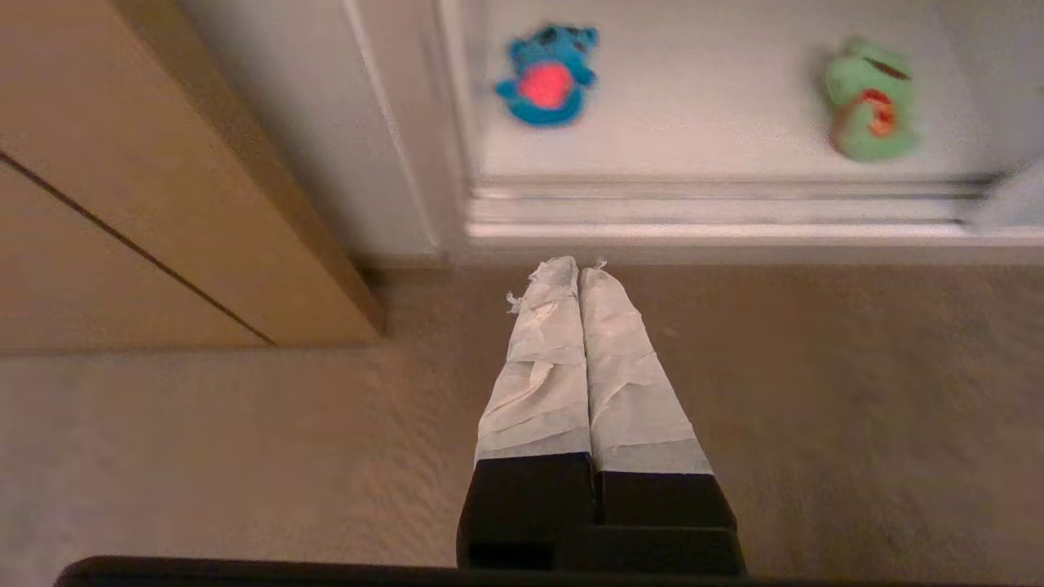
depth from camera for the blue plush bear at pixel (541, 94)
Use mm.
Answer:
Somewhere near 743 millimetres.
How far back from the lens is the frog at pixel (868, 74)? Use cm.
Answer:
72.5 centimetres or so.
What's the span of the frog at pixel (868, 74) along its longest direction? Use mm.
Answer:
176 millimetres end to end.
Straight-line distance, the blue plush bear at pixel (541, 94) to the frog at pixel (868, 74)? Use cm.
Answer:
Around 45.1 centimetres.
